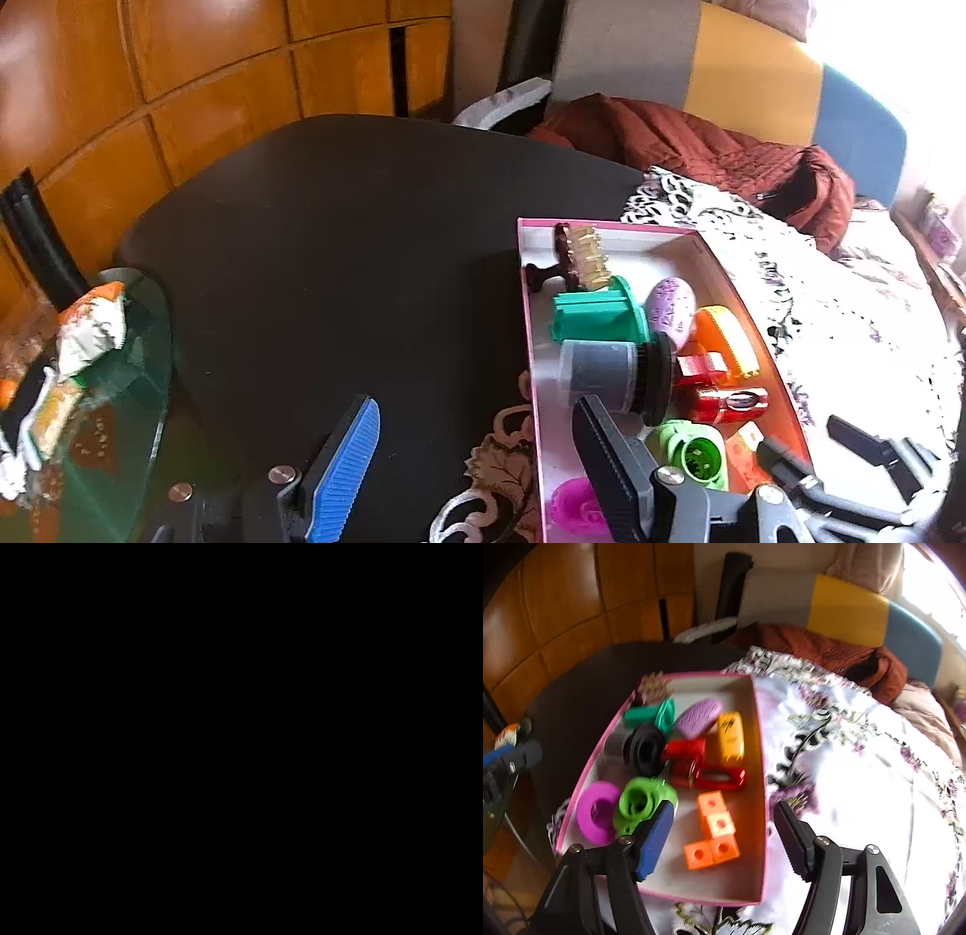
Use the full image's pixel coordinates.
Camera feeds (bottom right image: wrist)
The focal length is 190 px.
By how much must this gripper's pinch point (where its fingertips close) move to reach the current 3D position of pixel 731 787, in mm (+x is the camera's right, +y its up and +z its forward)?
(7, 5, 38)

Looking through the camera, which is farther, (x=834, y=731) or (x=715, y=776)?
(x=834, y=731)

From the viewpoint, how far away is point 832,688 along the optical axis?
322 millimetres

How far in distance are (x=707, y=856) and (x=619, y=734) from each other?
151mm

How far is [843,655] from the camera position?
0.490 metres

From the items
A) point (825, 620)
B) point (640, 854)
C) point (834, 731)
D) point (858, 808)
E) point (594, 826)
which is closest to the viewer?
point (640, 854)

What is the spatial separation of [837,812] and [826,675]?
31.6 cm

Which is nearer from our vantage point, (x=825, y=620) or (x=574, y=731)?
(x=574, y=731)

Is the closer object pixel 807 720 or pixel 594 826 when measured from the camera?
pixel 594 826

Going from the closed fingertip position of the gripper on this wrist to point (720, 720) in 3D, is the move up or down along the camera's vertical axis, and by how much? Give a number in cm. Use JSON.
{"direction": "up", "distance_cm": 7.3}

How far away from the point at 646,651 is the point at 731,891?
0.617 m

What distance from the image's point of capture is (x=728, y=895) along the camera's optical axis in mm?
119

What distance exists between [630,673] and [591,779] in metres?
0.314

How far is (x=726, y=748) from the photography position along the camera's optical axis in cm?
17.9

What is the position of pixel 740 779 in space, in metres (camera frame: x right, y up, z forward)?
(0.015, -0.023, 0.166)

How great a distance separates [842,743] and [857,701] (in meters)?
0.162

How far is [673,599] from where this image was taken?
0.865m

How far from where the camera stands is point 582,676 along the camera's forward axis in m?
0.421

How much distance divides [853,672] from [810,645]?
0.204 m

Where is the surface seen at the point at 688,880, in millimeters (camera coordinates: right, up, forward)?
(-29, -107, 128)

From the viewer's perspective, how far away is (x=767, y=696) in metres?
0.282

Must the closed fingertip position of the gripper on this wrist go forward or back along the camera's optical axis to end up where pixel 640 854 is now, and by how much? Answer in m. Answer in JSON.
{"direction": "back", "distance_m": 0.064}

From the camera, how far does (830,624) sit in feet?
1.938

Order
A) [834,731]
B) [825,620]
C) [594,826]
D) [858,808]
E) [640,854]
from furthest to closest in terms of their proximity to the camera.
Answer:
1. [825,620]
2. [834,731]
3. [858,808]
4. [594,826]
5. [640,854]

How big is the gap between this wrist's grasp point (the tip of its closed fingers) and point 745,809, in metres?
0.047

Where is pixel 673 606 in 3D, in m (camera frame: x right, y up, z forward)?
(-0.331, 0.970, 0.895)

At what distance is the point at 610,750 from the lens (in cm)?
16.8
